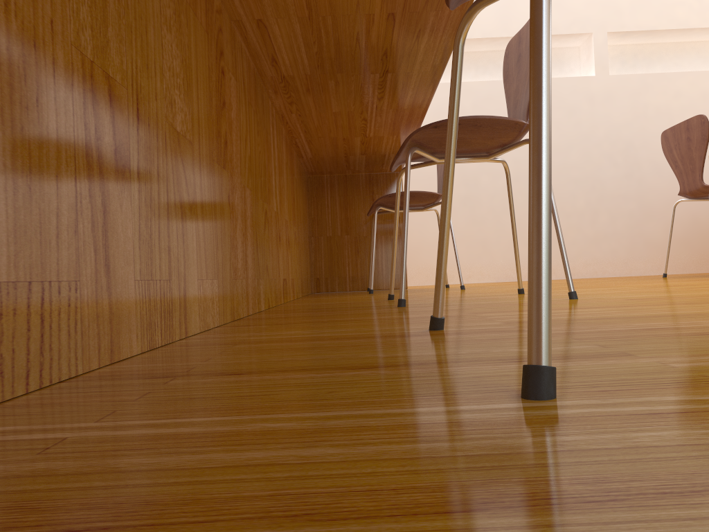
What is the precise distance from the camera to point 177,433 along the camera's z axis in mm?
270

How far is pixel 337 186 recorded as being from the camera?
9.52 ft

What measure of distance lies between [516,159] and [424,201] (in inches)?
56.0

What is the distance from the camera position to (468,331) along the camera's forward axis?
68 cm

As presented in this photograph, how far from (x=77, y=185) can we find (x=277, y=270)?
3.94ft

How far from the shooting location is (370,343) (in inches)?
23.6

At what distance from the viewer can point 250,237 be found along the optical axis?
126 cm

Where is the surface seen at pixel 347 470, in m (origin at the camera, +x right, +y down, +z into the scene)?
(0.00, 0.07, 0.21)

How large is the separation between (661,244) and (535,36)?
373cm

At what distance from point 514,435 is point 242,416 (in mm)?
131

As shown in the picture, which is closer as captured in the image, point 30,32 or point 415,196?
point 30,32

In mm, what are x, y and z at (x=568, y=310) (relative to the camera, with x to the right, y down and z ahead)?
(329, 69, 944)

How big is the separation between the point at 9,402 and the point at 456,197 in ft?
11.3

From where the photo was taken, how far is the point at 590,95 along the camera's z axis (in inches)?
145

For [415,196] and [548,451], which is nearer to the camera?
[548,451]

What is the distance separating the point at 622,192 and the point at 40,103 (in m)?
3.72

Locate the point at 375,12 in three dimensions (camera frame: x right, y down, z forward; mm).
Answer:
(39, -472, 1146)

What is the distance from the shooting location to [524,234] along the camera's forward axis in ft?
12.0

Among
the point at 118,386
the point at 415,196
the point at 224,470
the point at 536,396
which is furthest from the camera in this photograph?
the point at 415,196

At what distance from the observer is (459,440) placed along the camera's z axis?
9.5 inches

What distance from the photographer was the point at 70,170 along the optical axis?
1.54 feet

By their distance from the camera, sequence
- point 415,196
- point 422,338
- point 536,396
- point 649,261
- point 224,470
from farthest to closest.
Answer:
point 649,261 > point 415,196 > point 422,338 > point 536,396 > point 224,470

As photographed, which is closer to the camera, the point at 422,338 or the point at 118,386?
the point at 118,386
